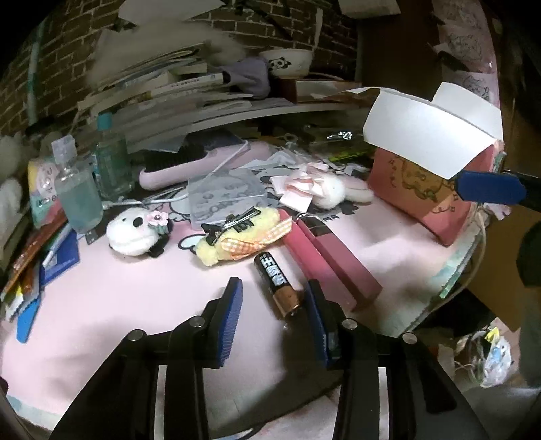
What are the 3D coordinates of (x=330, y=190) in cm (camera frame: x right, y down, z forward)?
(5.9, -3.9, 19.4)

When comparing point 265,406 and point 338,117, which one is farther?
point 338,117

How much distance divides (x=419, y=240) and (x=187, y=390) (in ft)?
0.758

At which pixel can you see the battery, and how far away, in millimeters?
(276, 282), 124 millimeters

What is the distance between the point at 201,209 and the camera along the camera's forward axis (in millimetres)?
204

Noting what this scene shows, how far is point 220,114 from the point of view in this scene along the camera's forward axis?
264 mm

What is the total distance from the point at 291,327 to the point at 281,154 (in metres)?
0.263

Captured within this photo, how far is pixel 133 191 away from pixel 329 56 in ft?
2.617

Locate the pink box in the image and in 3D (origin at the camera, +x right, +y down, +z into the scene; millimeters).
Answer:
(423, 193), at (173, -43, 186)

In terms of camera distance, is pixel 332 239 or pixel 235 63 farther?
pixel 235 63

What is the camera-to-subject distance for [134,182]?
237 millimetres

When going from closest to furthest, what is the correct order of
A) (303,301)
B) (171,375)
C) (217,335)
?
1. (171,375)
2. (217,335)
3. (303,301)

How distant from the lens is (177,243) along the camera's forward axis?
163 millimetres

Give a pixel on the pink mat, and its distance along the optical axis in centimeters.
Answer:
[135, 291], 12.2 centimeters

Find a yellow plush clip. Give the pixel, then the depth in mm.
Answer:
(242, 238), 140 mm

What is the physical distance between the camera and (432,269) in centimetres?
14.7

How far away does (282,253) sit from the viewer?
0.528 feet

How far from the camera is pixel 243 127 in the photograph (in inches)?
14.27

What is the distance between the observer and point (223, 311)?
0.087 meters

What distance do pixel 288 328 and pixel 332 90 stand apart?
0.398 m

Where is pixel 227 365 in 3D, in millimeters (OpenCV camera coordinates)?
(-23, 71, 92)

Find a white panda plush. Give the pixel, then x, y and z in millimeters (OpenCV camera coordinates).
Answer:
[134, 233], at (-101, 2, 130)
